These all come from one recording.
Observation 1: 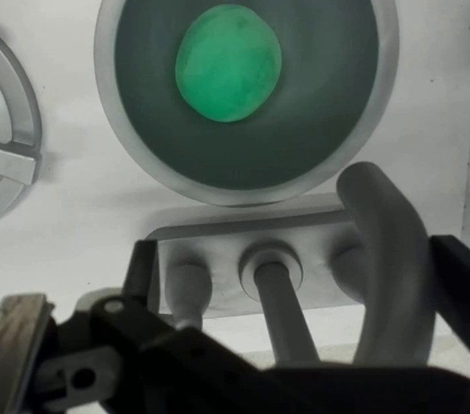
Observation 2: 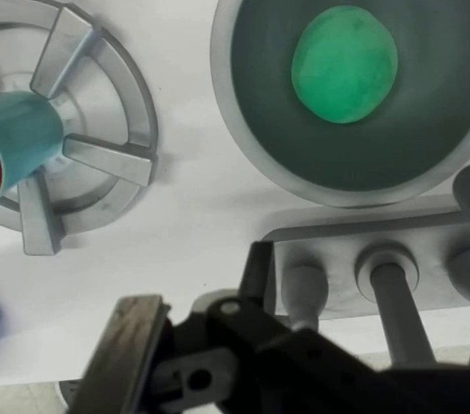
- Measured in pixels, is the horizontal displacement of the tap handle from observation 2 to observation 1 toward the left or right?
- left
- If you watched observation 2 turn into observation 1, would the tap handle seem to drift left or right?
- left
